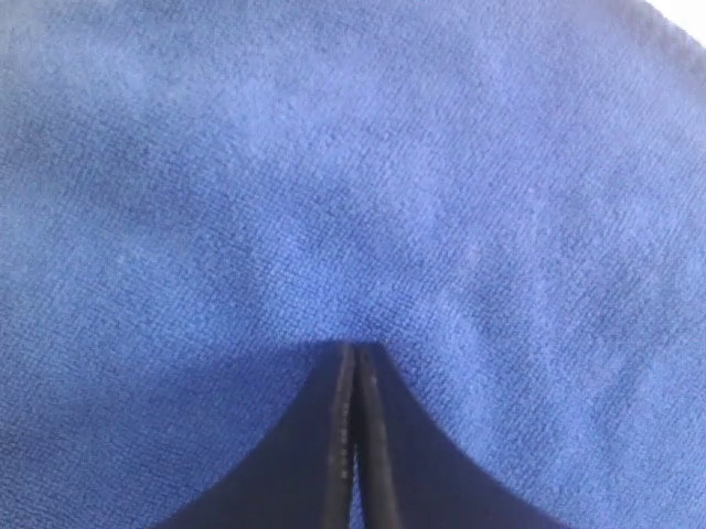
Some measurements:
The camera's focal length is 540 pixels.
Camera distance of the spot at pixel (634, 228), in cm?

11.5 cm.

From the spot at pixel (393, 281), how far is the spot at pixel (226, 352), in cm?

3.6 cm.

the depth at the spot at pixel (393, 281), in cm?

11.0 cm.

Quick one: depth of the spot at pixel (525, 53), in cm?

11.4 cm.

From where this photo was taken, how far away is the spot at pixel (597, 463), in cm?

11.3 cm.

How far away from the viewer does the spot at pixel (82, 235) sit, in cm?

10.6 cm.

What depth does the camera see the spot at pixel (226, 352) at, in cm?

10.7 cm.

